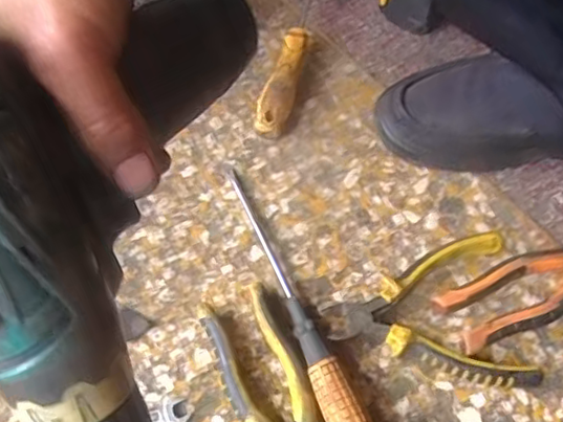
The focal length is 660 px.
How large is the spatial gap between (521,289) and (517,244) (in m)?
0.038

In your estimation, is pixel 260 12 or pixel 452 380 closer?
pixel 452 380

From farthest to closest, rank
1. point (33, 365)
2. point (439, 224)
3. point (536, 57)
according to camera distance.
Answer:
point (439, 224), point (536, 57), point (33, 365)

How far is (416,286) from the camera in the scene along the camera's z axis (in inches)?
20.02

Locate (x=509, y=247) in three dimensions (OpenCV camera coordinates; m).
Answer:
(0.179, 0.029, 0.530)

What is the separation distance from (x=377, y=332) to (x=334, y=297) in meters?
0.044

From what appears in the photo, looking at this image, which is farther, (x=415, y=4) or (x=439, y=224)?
(x=415, y=4)

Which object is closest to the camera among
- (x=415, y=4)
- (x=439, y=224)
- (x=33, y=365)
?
(x=33, y=365)

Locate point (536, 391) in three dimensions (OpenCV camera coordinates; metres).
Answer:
(0.181, 0.129, 0.475)

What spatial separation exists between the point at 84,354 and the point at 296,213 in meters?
0.336

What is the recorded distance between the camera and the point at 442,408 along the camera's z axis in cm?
46.7

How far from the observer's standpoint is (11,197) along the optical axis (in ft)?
0.651

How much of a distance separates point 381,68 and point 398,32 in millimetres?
47

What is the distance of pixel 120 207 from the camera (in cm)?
25.8

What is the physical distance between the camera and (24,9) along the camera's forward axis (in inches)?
8.53

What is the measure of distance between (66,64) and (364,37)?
1.508ft

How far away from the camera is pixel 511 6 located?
0.438m

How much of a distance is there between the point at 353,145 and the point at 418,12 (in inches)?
5.33

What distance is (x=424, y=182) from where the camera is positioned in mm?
558

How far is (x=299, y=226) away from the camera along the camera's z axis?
1.756 feet

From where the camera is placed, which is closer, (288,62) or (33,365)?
(33,365)

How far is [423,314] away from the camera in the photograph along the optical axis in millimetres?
501

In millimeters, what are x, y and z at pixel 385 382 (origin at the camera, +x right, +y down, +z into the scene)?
(74, 124, 475)
